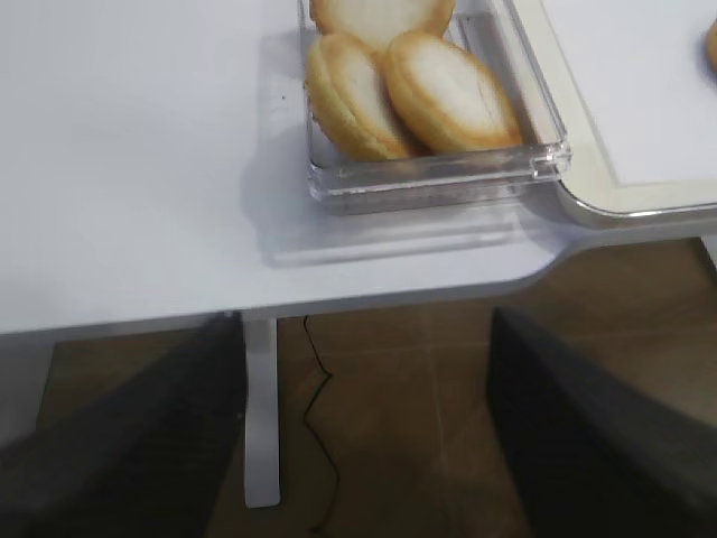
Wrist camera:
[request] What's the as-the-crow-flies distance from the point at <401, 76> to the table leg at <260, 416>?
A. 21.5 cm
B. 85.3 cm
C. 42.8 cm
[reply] B
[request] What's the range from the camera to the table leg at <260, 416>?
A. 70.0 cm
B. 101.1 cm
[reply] B
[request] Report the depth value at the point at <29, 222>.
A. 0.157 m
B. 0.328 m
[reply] B
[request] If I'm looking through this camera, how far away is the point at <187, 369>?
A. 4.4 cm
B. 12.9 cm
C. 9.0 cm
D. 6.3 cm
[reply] C
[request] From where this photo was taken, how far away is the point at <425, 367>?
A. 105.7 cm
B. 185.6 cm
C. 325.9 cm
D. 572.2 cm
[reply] A
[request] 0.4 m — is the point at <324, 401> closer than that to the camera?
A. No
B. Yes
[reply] A
